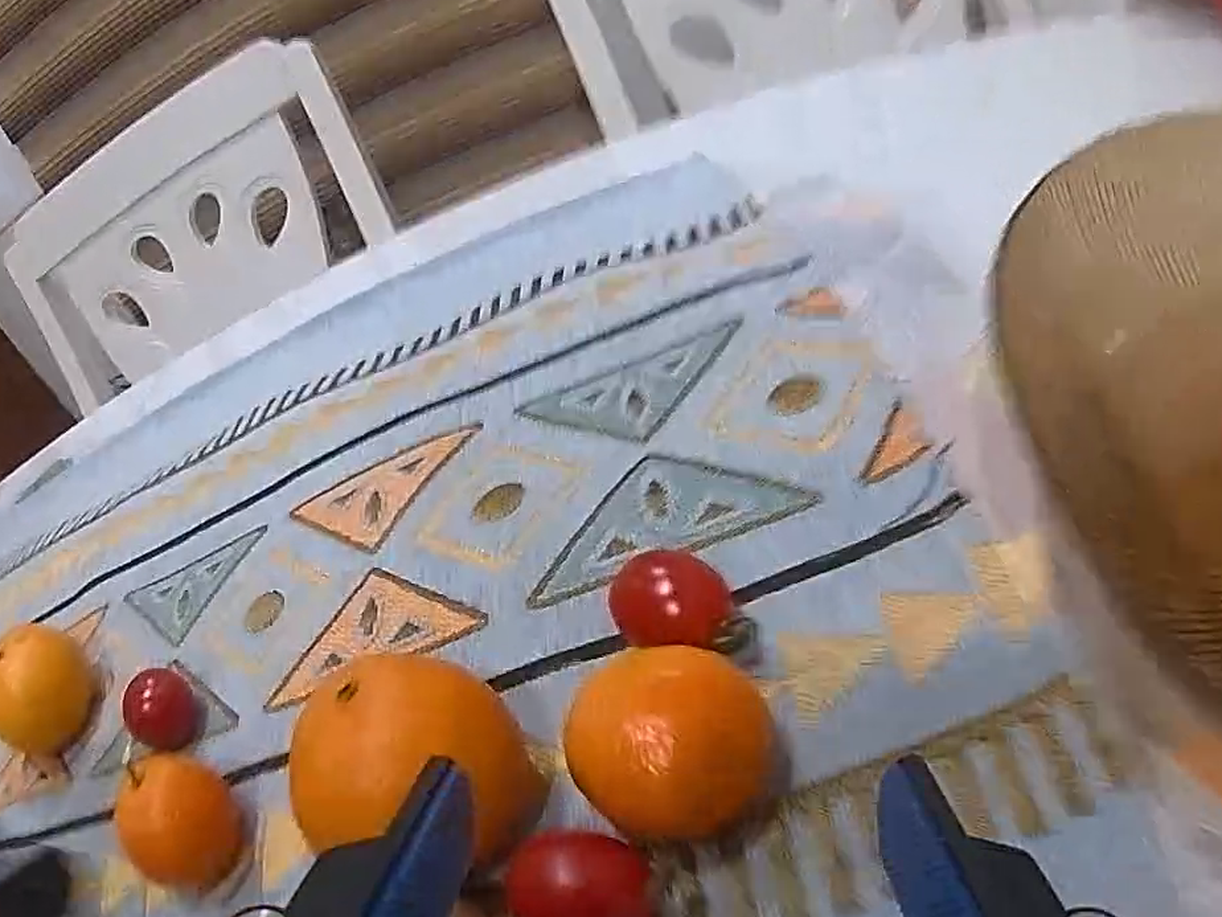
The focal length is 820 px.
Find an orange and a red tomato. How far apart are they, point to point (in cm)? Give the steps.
Orange: pixel (667, 736), depth ≈ 15.9 cm
Red tomato: pixel (578, 885), depth ≈ 15.2 cm
Gap in the image plane ≈ 3.4 cm
Depth gap = 15.9 − 15.2 = 0.7 cm
Straight-line distance = √(gap in the image plane² + depth gap²) = √(3.4² + 0.7²) = 3.5 cm
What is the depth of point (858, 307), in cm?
26.3
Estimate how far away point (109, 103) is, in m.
1.234
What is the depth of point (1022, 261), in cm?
18.1
